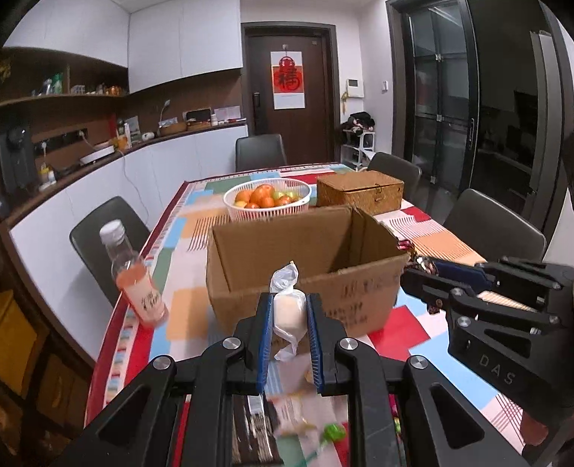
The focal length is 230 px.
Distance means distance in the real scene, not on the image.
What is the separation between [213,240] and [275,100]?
7.641ft

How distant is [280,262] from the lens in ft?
1.266

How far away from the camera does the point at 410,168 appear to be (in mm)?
805

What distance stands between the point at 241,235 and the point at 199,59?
1.920 meters

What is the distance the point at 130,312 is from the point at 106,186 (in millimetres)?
1080

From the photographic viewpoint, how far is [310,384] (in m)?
0.260

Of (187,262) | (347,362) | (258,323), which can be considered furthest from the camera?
(187,262)

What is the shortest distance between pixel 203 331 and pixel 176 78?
1.994 m

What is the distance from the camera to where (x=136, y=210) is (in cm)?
141.3

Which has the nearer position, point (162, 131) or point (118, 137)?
point (118, 137)

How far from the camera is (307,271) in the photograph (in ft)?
1.346

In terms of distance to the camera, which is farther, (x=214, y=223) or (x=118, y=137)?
(x=118, y=137)

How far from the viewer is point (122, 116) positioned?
66.00 inches

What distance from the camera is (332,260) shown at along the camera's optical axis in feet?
1.353

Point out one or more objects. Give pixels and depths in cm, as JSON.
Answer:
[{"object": "dark snack pack", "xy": [255, 434], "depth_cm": 18.9}, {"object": "bench", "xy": [435, 347], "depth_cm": 27.6}, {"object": "cardboard box", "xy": [307, 264], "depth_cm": 40.3}, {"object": "green lollipop", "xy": [332, 434], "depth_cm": 18.0}, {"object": "white wrapped candy", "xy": [289, 315], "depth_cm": 11.6}]

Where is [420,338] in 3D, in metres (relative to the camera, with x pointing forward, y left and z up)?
(0.297, -0.213, -0.165)

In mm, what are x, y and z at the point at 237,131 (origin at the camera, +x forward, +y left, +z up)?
(1833, 423, 883)

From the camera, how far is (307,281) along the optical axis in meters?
0.222
